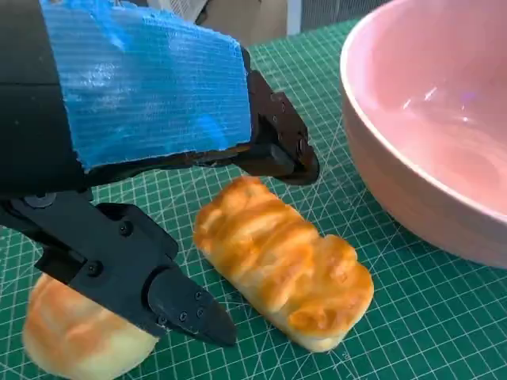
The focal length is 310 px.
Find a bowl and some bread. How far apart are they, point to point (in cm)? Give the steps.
Bowl: pixel (423, 63), depth ≈ 23.9 cm
Bread: pixel (303, 279), depth ≈ 16.2 cm
Offset across the image ≈ 18.0 cm
Depth offset = 23.9 - 16.2 = 7.7 cm
Distance = √(offset across the image² + depth offset²) = √(18.0² + 7.7²) = 19.6 cm
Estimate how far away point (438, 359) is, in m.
0.168
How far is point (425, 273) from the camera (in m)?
0.195
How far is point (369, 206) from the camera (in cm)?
22.6
